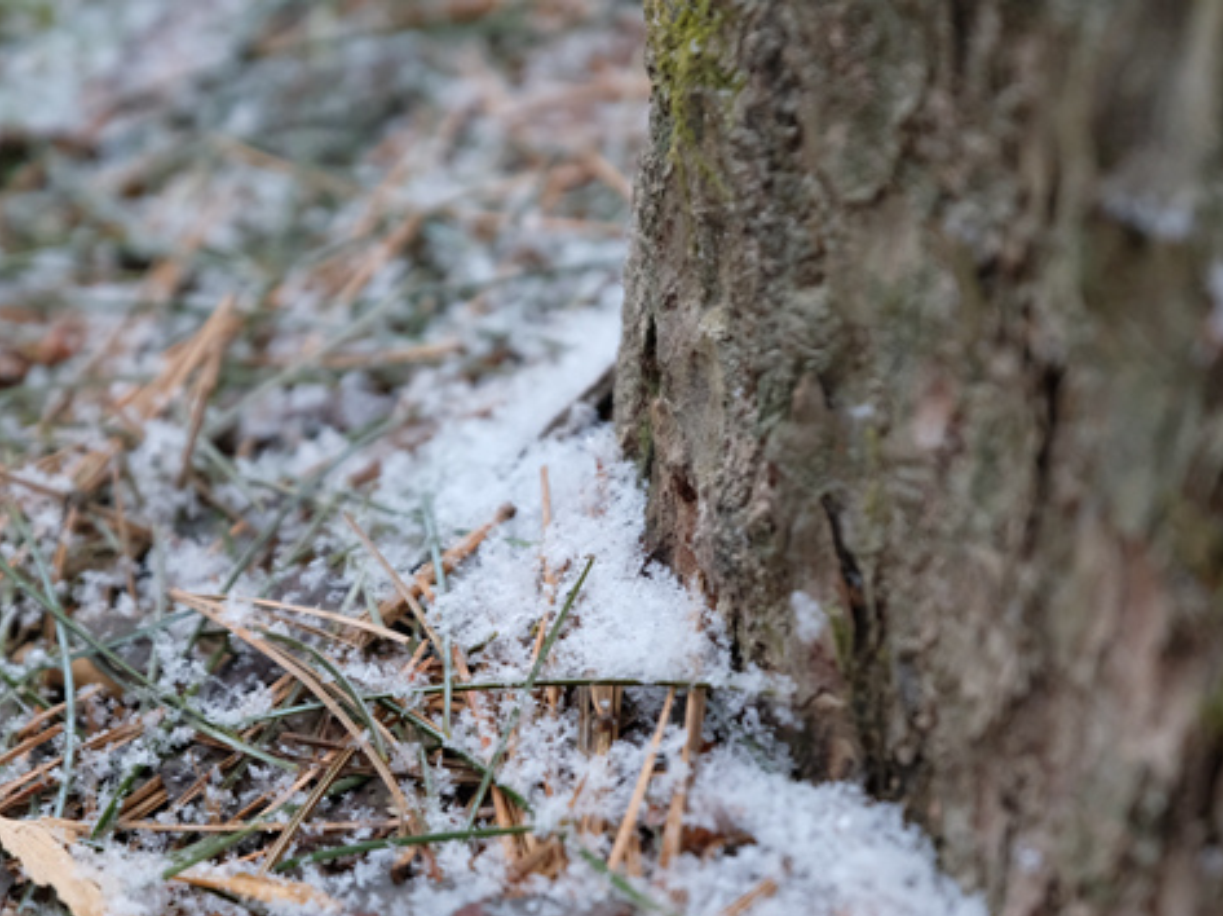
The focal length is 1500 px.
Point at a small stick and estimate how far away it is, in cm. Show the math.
Location: (639, 790)
Edge pixels: (614, 870), (673, 692)
Span in pixels = √((673 - 614)² + (870 - 692)²) = 188 px
Physical span ≈ 2.9 cm
Depth = focal length × physical span / span in pixels = 1500 × 2.9 / 188 = 23.1 cm
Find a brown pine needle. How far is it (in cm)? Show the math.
Location: (303, 611)
Edge pixels: (171, 591), (407, 635)
Span in pixels = √((407 - 171)² + (635 - 591)²) = 240 px
Physical span ≈ 4.5 cm
Depth = focal length × physical span / span in pixels = 1500 × 4.5 / 240 = 28.1 cm
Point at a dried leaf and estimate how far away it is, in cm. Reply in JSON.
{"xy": [42, 857], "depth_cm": 24.5}
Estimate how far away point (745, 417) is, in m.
0.236
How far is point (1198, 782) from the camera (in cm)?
18.5
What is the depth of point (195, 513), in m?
0.330
